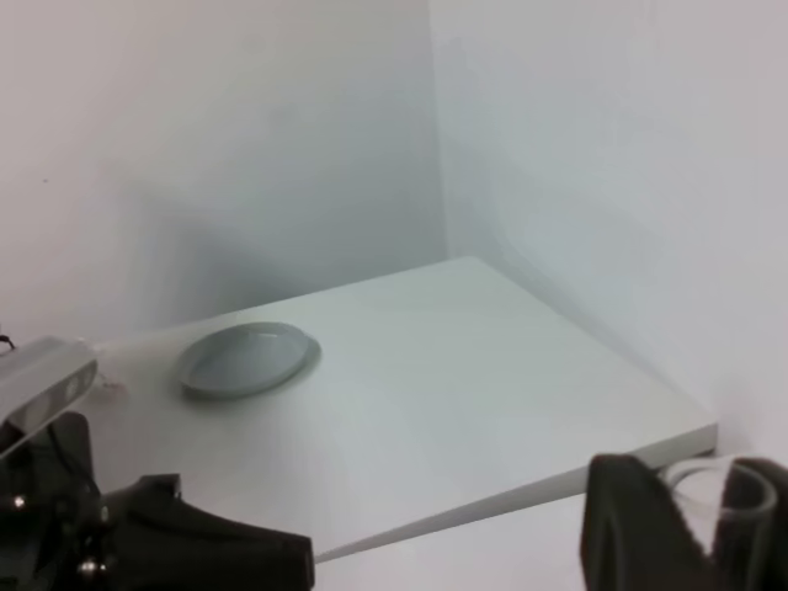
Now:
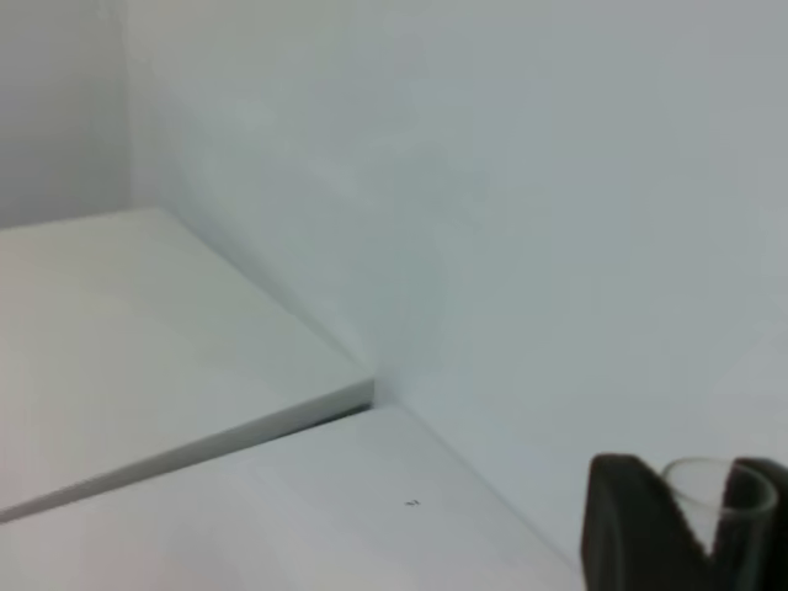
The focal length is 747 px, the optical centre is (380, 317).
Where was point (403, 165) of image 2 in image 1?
[745, 204]
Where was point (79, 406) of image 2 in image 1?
[427, 452]
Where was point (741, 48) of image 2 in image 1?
out of view
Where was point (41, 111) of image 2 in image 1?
[378, 188]
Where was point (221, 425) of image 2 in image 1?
[558, 474]
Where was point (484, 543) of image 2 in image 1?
out of view
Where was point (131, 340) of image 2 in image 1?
[467, 390]
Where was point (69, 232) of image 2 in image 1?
[406, 292]
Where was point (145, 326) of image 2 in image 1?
[479, 377]
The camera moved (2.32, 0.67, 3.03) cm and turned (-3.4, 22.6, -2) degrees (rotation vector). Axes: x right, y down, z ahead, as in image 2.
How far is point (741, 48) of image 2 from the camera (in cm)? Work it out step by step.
Same point in image 1: out of view, so can't triangulate
Depth: about 39.6 cm
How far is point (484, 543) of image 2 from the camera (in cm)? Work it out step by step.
Same point in image 1: out of view, so can't triangulate
Depth: about 59.7 cm
